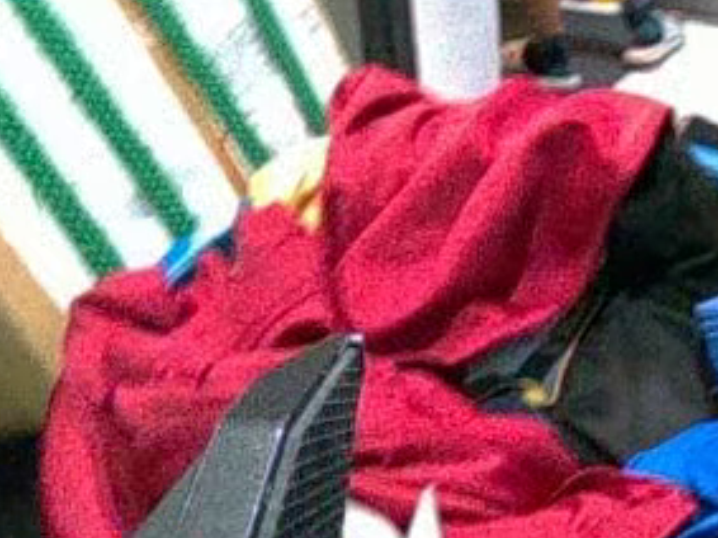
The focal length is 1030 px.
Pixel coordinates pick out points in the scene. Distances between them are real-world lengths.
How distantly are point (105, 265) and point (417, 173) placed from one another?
0.13 m

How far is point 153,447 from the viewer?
0.32 metres

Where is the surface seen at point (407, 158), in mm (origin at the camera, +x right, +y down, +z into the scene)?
(22, -48, 444)

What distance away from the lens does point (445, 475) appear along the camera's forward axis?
289mm

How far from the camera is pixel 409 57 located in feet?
3.99

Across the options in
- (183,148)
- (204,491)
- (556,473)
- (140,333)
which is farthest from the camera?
(183,148)

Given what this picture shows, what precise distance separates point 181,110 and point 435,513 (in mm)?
257

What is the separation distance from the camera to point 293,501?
0.286 ft

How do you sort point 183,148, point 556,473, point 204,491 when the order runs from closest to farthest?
point 204,491 < point 556,473 < point 183,148

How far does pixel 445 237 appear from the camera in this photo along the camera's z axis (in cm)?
42.5

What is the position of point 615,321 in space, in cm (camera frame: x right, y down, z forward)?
(11.4, 2.3, 44.7)

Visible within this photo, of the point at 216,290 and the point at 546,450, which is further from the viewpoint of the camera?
the point at 216,290

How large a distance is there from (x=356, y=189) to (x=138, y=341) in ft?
0.36

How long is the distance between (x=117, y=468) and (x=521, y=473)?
127 millimetres

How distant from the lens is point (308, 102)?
518 millimetres

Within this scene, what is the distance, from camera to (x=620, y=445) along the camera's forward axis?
0.41 metres

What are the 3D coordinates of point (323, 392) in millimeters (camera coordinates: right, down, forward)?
(-3, 11, 99)

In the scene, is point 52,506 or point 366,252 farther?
point 366,252

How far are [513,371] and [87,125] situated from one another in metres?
0.20

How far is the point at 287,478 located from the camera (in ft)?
0.28

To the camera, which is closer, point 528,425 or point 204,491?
point 204,491

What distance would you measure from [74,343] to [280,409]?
308 millimetres

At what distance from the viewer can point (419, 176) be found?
43.3 cm
